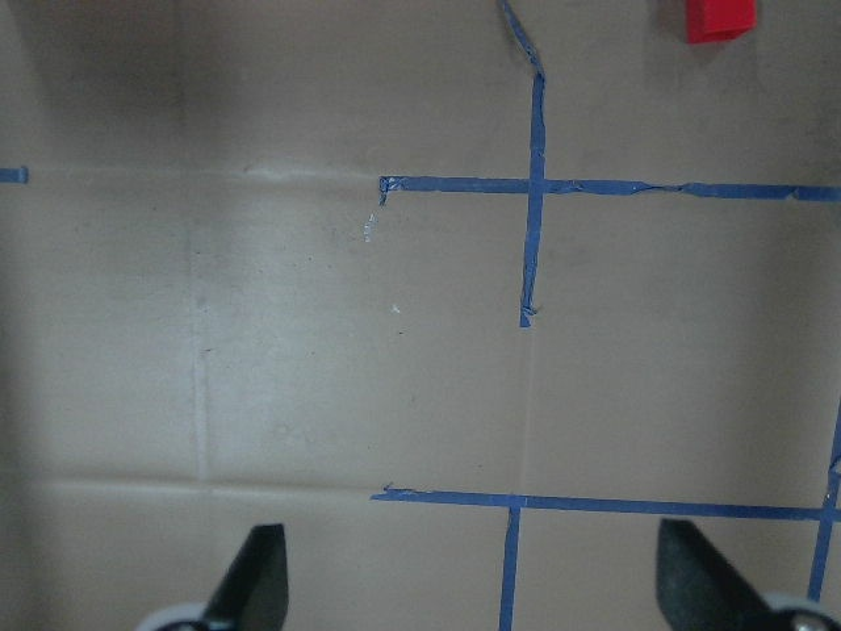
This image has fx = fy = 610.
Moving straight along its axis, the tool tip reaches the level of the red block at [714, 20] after 0.24 meters.
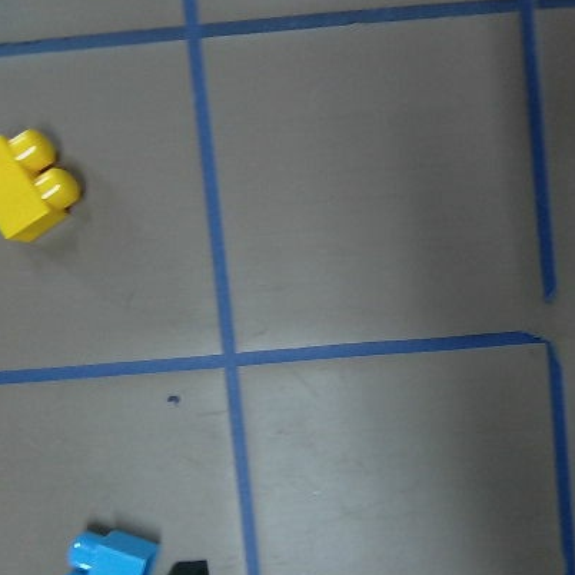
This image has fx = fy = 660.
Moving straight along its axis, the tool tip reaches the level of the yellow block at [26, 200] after 0.31 meters.
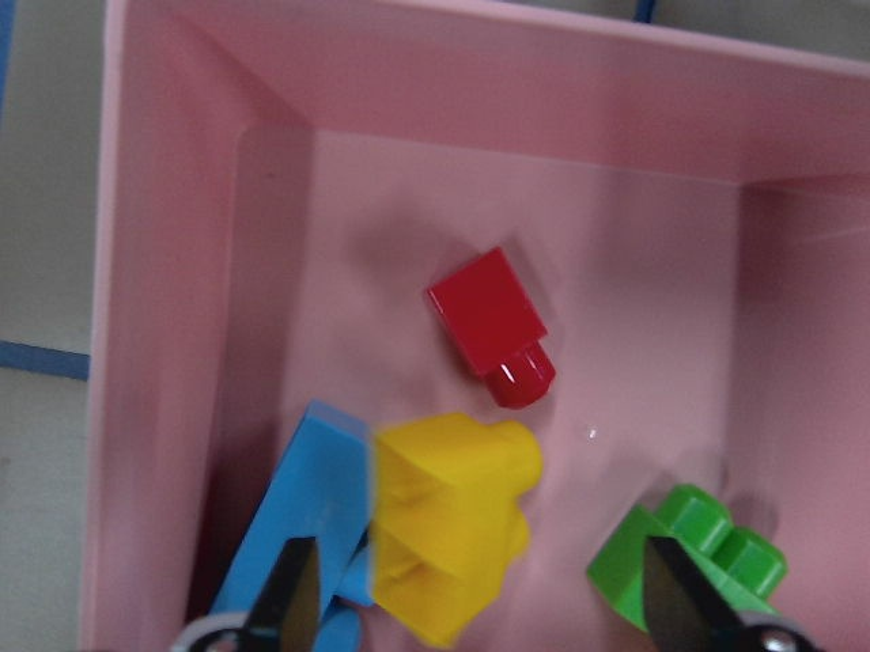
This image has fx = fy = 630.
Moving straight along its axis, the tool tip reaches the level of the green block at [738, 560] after 0.09 meters.
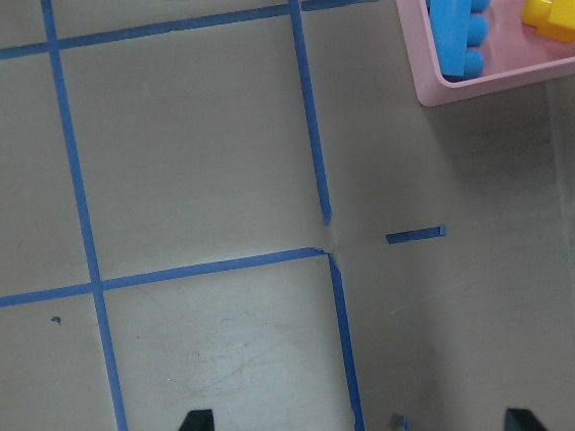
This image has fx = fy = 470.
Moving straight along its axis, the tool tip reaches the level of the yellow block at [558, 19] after 0.32 meters.
